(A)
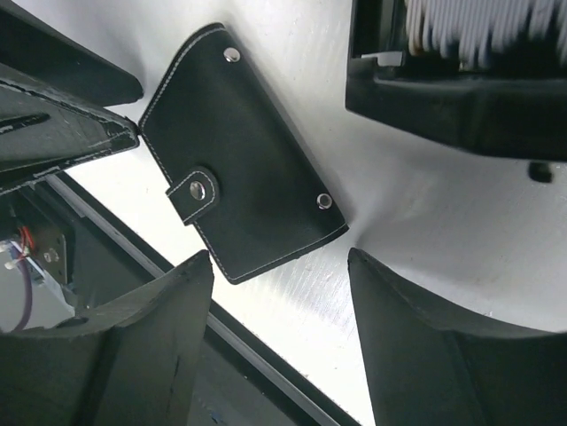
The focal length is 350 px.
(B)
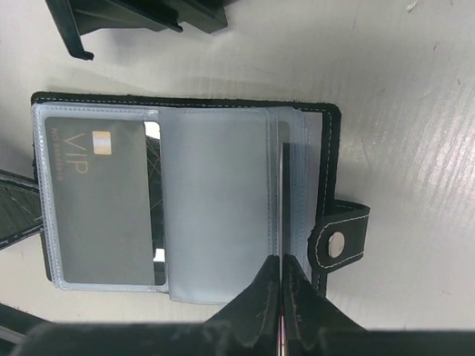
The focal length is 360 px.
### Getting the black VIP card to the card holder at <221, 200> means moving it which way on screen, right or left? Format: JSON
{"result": "right"}

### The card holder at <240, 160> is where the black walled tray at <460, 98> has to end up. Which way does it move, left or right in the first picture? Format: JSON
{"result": "left"}

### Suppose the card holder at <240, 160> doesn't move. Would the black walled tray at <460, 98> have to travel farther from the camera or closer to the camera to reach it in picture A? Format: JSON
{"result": "farther"}

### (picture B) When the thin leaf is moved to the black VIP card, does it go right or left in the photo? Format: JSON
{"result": "left"}

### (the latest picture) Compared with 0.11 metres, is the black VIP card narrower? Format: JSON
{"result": true}

